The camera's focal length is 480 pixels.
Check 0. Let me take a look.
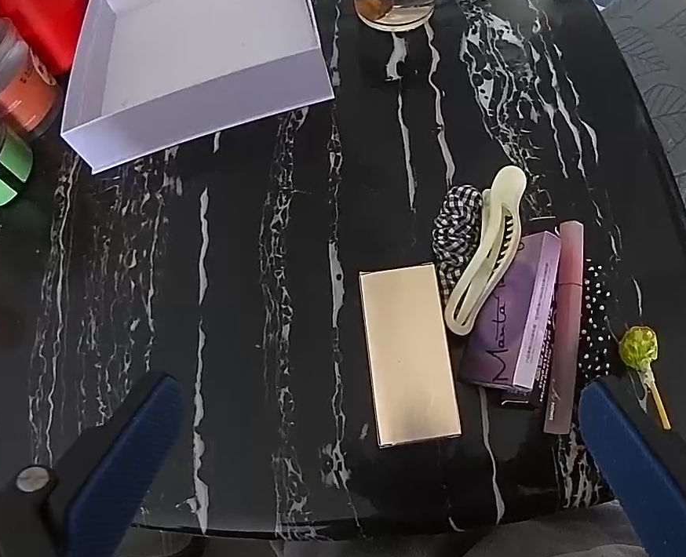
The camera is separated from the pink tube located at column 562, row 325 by 26.7 centimeters.
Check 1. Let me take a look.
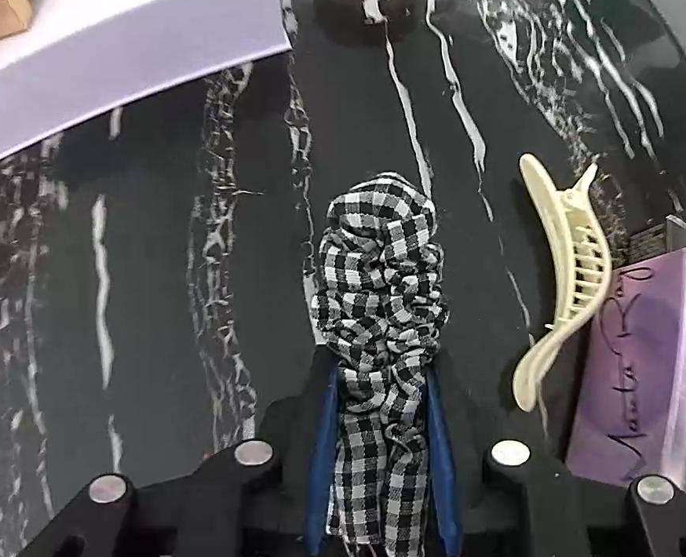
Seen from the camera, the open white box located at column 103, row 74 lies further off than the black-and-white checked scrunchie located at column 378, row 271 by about 9.2 centimeters.
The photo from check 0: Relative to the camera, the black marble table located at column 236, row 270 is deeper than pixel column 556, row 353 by 6.6 centimeters.
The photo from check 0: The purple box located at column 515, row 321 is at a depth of 25.3 centimeters.
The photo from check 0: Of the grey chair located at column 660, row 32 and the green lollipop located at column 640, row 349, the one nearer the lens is the green lollipop.
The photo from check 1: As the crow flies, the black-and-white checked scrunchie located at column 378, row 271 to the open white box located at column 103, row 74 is 18.7 centimeters.
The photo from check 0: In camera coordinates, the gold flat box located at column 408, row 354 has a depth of 29.3 centimeters.
